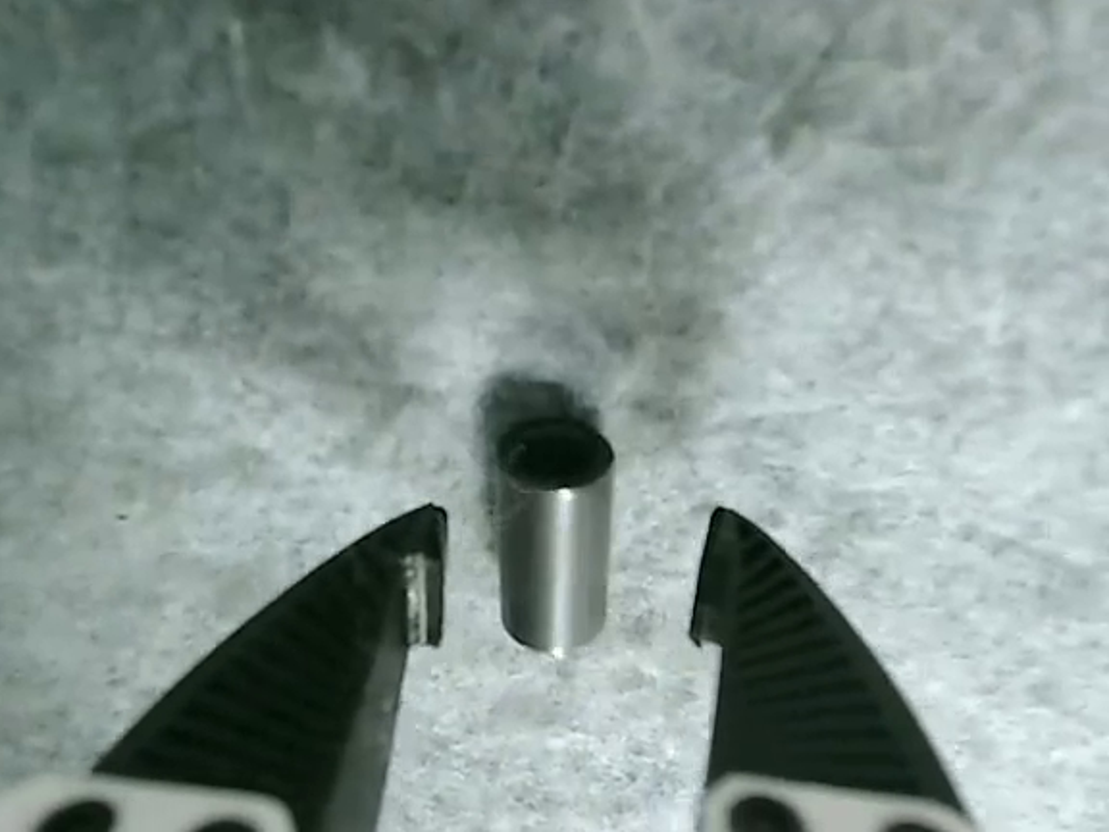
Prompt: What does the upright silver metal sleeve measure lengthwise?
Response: 0.041 metres or so.

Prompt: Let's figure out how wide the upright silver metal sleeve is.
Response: My estimate is 0.017 metres.

